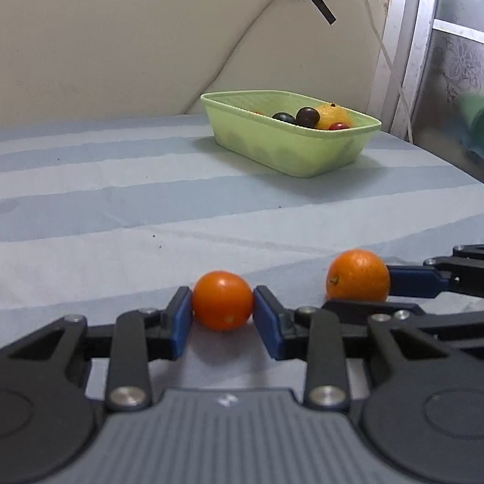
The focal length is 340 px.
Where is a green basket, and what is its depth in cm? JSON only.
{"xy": [298, 151], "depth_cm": 29.8}
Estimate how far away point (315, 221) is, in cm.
25.4
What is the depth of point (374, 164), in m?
0.383
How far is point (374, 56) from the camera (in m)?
0.620
